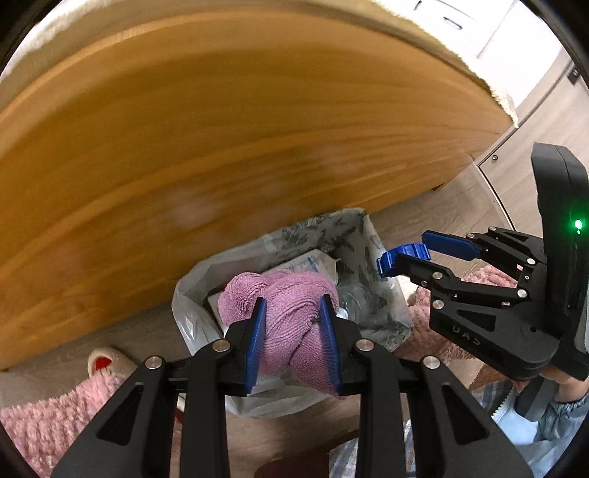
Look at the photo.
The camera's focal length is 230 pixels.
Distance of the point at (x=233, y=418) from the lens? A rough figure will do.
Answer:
around 0.32 m
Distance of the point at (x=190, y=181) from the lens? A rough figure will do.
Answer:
around 0.13 m
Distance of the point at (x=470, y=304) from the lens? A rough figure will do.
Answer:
around 0.09 m
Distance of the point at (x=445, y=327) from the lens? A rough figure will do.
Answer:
around 0.09 m
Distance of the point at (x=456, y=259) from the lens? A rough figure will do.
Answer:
around 0.56 m
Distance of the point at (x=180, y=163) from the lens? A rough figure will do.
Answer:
around 0.11 m
